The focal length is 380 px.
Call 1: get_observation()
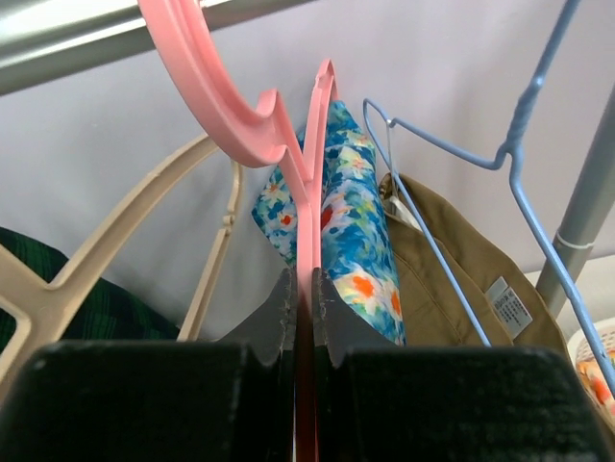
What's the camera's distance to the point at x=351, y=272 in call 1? 7.8 inches.
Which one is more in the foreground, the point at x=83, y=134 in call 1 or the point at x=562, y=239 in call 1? The point at x=562, y=239 in call 1.
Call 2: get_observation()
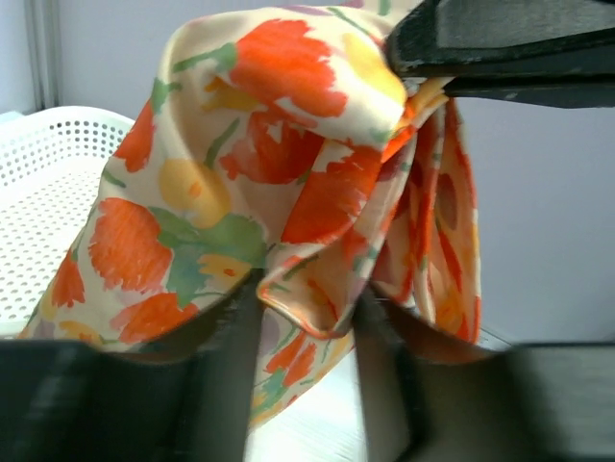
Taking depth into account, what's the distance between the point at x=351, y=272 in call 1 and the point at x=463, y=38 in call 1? 10.7 inches.
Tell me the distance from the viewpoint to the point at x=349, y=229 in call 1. 8.7 inches.
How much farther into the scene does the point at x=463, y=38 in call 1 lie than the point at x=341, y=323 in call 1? 9.9 inches.
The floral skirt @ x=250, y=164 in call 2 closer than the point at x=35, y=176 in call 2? Yes.
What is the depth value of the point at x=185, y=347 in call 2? 3.0 inches.
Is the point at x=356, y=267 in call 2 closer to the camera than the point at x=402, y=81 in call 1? Yes.
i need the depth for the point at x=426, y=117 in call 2 4.6 inches.
